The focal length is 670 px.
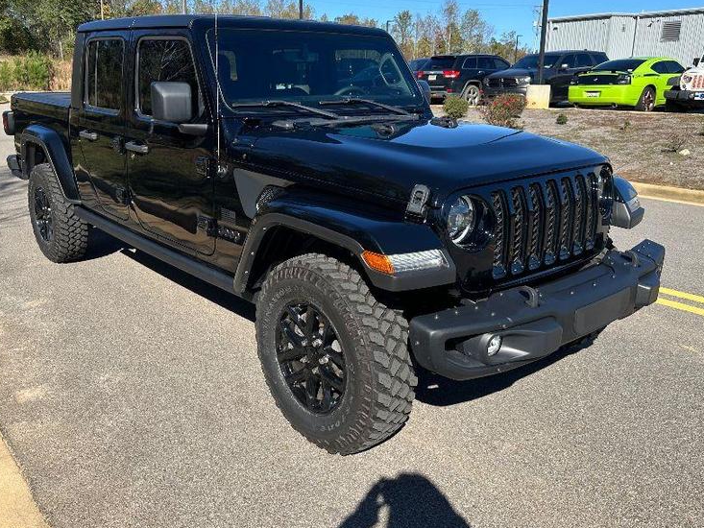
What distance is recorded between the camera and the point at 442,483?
116 inches

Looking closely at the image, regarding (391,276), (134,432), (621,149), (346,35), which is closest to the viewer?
(391,276)

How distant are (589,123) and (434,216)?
1307cm

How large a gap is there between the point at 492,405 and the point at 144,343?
2192 millimetres

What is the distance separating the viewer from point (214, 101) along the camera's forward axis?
3.68 m

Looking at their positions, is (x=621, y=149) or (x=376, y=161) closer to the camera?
(x=376, y=161)

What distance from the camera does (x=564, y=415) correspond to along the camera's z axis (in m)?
3.51

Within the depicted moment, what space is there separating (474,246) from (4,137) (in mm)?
15058

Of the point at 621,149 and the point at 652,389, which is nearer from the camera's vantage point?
the point at 652,389

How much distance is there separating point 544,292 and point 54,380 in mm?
2696

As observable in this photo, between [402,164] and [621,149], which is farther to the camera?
[621,149]

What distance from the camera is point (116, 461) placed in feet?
10.00

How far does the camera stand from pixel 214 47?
380cm

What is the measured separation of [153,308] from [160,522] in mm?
2421

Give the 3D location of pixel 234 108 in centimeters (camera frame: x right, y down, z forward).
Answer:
(-65, -87, 370)

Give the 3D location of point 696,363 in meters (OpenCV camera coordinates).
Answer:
(2.06, 0.59, 4.14)

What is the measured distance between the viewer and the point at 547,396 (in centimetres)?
371

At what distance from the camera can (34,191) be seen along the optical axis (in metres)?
5.90

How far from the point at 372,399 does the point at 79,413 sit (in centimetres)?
163

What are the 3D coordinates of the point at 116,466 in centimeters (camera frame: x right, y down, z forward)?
(-106, 91, 302)

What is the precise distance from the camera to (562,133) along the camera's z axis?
14.1 m

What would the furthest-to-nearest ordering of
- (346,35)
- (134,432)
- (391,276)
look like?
(346,35) → (134,432) → (391,276)

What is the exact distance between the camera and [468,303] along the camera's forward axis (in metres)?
2.92
